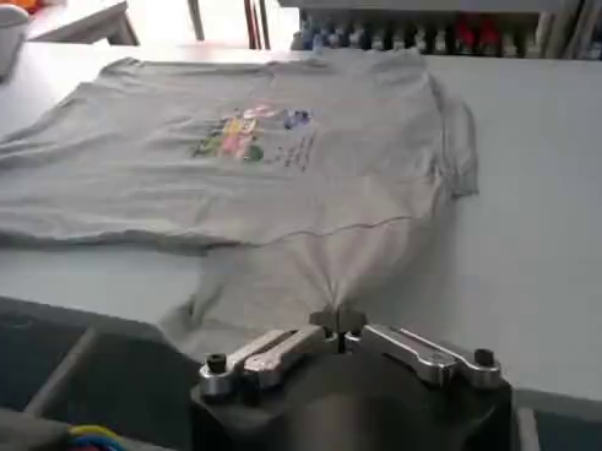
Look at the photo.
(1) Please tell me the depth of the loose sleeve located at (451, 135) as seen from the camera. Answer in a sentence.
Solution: The camera is separated from the loose sleeve located at (451, 135) by 47.7 cm.
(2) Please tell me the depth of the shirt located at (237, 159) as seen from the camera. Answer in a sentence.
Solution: The camera is separated from the shirt located at (237, 159) by 47.2 cm.
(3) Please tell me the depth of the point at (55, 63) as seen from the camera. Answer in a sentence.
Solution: The camera is separated from the point at (55, 63) by 78.9 cm.
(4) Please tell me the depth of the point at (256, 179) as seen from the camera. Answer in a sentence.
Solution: The camera is separated from the point at (256, 179) by 43.7 cm.
